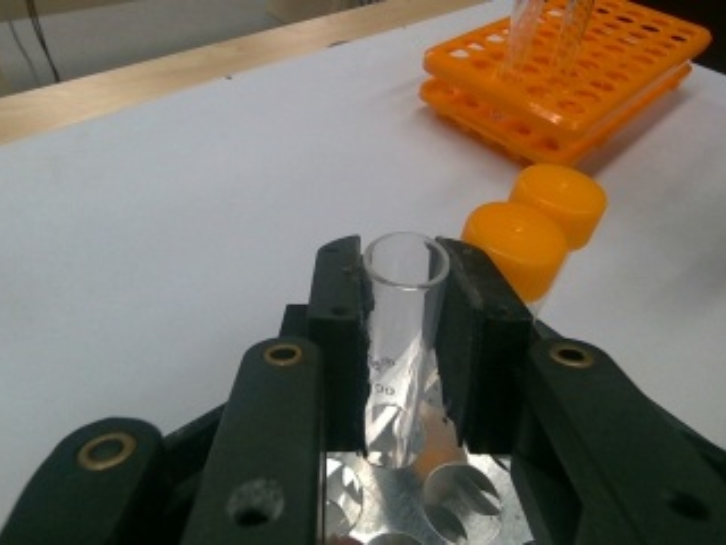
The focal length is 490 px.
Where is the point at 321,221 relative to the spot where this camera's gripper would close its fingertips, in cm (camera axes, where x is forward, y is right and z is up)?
(17.2, -3.1, 3.6)

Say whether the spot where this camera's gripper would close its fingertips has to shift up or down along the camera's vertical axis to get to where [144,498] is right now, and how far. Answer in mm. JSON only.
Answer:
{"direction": "down", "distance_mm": 19}

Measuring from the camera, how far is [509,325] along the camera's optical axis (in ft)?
0.250

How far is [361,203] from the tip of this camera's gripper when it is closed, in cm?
19.3

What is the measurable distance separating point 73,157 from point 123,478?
31.0 cm

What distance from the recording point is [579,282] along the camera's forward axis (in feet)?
0.893

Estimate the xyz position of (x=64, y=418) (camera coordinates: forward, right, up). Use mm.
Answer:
(191, -119, -58)

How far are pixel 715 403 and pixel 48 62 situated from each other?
1.587m

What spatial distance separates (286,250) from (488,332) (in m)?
0.200

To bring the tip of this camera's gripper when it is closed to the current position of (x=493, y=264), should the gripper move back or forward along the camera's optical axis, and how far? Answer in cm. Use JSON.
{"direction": "back", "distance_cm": 2.0}

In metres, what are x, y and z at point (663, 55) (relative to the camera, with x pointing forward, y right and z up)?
(0.379, 0.228, 0.165)

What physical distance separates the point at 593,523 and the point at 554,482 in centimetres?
1.9

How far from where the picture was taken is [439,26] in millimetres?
504

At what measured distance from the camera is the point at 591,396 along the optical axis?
64mm

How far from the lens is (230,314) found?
234mm

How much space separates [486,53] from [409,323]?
31.5 cm

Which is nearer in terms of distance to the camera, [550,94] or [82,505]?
[82,505]

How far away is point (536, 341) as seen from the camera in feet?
0.256

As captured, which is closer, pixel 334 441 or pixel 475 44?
pixel 334 441

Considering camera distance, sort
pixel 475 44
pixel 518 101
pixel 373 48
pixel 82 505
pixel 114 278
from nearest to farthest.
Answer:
pixel 82 505
pixel 114 278
pixel 518 101
pixel 475 44
pixel 373 48

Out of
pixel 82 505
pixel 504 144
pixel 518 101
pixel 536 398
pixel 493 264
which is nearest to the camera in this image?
pixel 82 505

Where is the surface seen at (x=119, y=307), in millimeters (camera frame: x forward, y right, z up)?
(229, -116, -17)

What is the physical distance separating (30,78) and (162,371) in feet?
4.899

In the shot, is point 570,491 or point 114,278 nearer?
point 570,491

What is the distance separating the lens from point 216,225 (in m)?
0.273

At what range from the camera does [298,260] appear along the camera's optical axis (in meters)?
0.263

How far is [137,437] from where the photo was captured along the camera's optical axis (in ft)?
0.194
